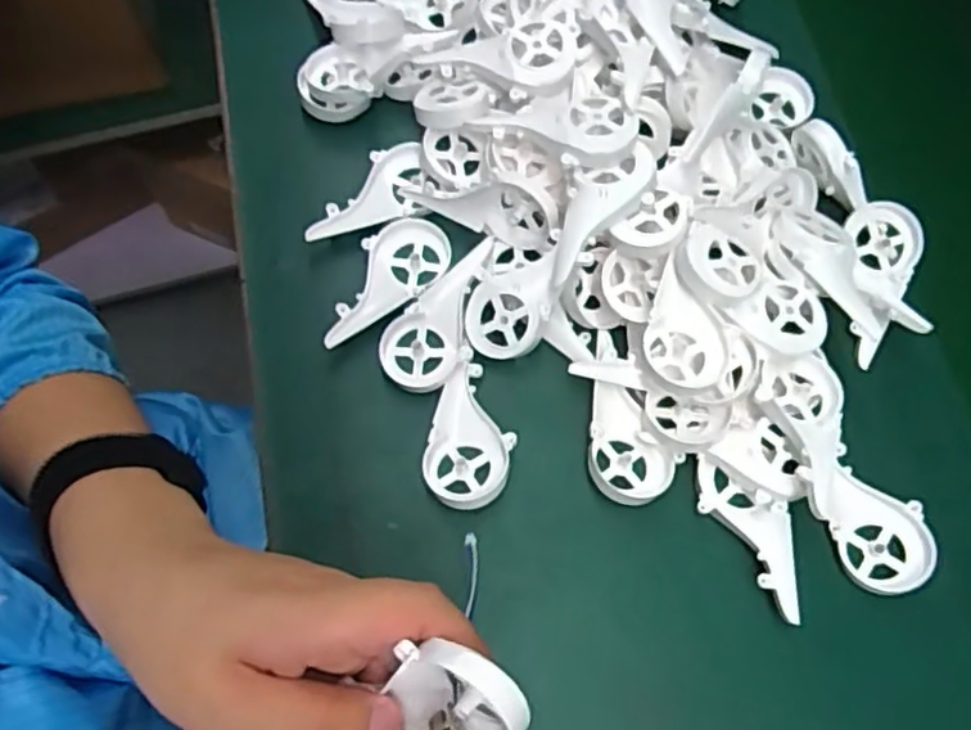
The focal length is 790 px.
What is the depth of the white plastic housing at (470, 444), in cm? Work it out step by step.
Opposite edges: (480, 366), (442, 503)
Real size: about 7.6 cm
Size in pixels = sqrt((480 - 442)^2 + (503 - 366)^2) = 142 px
Distance from the camera = focal length * real size / size in pixels = 790 * 7.6 / 142 = 42.3 cm
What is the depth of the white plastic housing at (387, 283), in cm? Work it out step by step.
Opposite edges: (325, 336), (451, 257)
Real size: about 8.4 cm
Size in pixels = sqrt((451 - 325)^2 + (336 - 257)^2) = 149 px
Distance from the camera = focal length * real size / size in pixels = 790 * 8.4 / 149 = 44.5 cm
